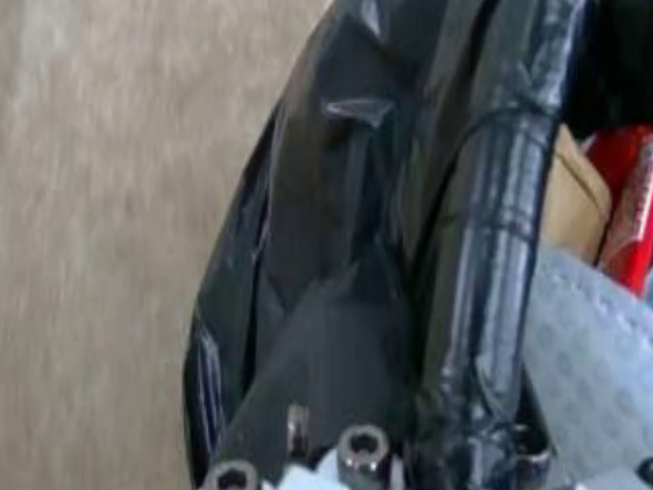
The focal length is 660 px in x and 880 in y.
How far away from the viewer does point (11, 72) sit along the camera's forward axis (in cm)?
50.0

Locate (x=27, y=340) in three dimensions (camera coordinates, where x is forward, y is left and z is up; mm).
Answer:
(429, 193, -47)

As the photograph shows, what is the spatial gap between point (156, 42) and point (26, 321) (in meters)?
0.199

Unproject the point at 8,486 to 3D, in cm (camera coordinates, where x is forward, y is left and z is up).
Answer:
(39.4, 19.0, -10.9)

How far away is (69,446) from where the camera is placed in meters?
0.410

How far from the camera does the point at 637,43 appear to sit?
0.692 ft

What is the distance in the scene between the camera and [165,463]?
0.417m

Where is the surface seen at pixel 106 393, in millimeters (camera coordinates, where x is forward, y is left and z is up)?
(426, 141, -72)

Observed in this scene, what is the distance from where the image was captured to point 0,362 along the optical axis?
42.0cm

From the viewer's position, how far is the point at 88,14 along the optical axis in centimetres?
53.5

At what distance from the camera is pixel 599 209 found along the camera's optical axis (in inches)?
7.24

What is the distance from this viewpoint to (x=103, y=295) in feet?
1.477

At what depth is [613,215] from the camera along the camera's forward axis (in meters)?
0.186
